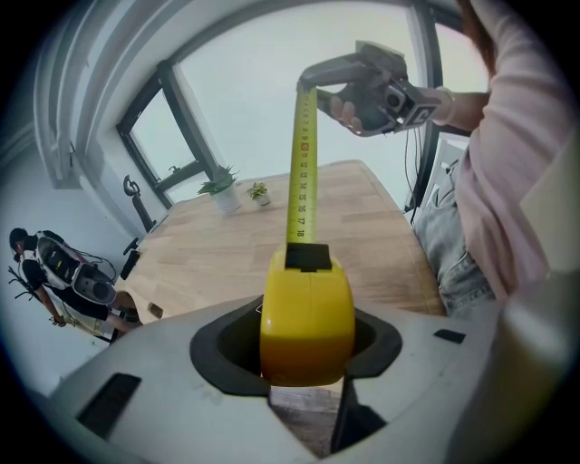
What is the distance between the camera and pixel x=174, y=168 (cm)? ~103.6 cm
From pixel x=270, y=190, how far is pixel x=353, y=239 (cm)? ~40.0 cm
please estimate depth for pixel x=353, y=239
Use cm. ~29.0 cm
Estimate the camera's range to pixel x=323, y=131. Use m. ~0.761 m
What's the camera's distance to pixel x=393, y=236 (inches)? ~10.4 in
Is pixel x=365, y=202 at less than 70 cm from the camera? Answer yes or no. yes
